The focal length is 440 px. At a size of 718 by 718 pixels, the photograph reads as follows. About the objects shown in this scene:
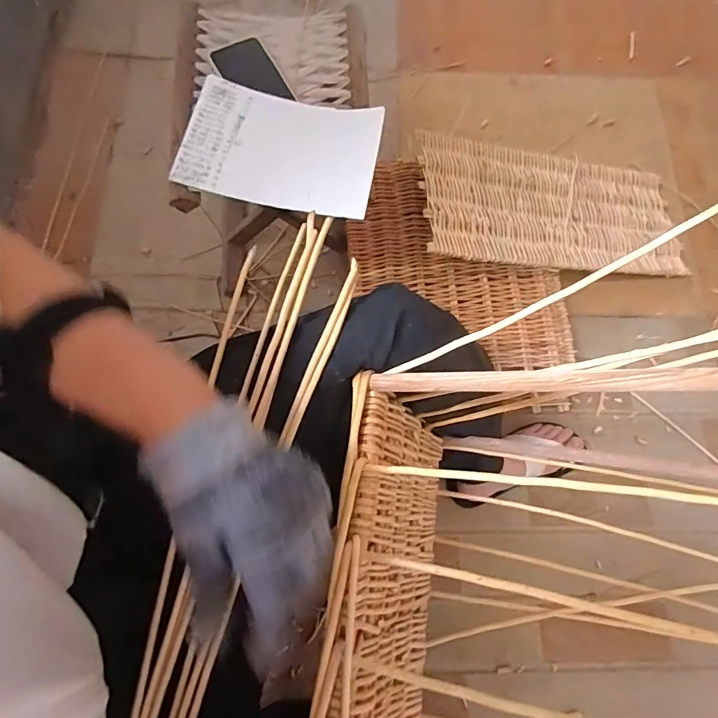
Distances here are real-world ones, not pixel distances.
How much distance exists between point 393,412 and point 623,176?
2.536ft

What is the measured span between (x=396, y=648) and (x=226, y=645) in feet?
0.523

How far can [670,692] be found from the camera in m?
0.703

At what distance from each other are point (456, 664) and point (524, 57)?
1207mm

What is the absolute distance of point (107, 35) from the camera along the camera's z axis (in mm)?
959

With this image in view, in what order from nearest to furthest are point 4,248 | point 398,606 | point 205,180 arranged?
1. point 4,248
2. point 398,606
3. point 205,180

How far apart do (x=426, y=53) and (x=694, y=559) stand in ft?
3.635

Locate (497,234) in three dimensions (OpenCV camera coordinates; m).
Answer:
(0.235, -0.211, 0.754)

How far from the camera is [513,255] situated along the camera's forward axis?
0.754 m

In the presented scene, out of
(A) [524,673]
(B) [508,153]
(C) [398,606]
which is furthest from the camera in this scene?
(B) [508,153]

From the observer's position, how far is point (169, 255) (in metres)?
0.854

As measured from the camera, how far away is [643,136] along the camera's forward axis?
36.62 inches

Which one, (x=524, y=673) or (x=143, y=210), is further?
(x=143, y=210)

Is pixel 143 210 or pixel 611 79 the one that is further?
pixel 611 79

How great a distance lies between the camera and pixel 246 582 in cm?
22.5

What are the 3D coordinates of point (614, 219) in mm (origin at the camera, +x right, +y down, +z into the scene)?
(484, -263, 841)

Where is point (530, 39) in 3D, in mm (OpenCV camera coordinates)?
(386, -719, 1000)

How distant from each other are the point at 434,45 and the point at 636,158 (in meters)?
0.509

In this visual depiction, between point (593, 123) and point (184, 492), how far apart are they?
1.084 m

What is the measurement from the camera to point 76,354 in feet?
0.790

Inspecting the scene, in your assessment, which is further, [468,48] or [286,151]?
[468,48]

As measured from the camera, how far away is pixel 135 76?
0.963 metres

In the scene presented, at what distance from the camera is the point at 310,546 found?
9.67 inches
